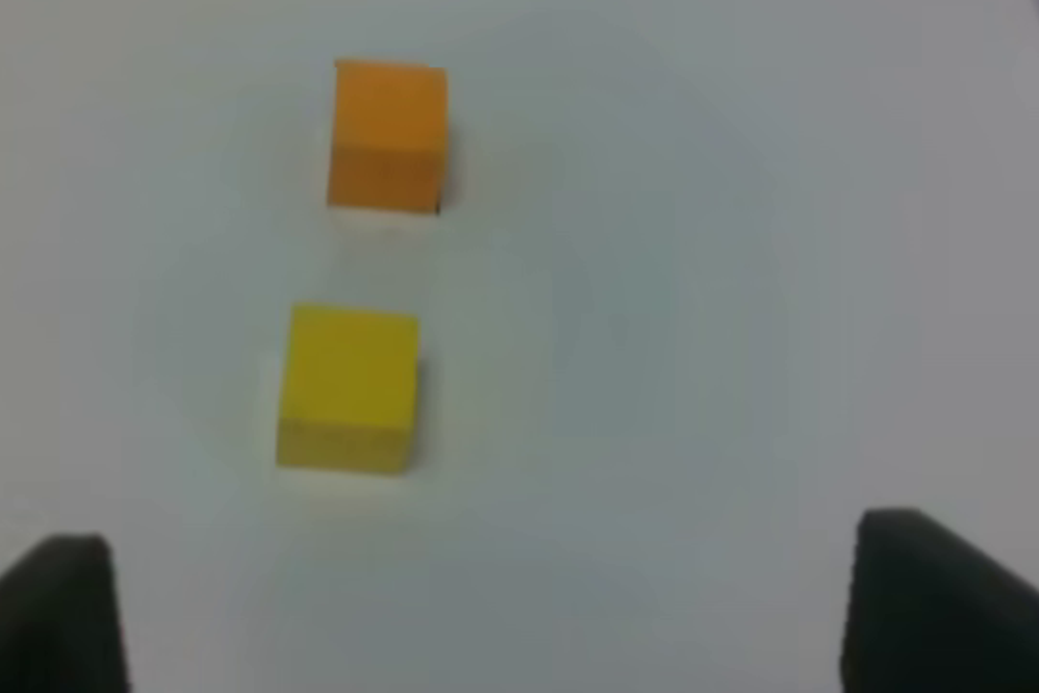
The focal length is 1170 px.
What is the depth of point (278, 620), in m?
0.353
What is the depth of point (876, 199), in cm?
48.4
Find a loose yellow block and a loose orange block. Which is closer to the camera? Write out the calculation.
Loose yellow block: at (349, 385), depth ≈ 35.9 cm
Loose orange block: at (387, 133), depth ≈ 41.1 cm
Comparison: 35.9 < 41.1
Closer to the camera: loose yellow block
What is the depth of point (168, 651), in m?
0.343
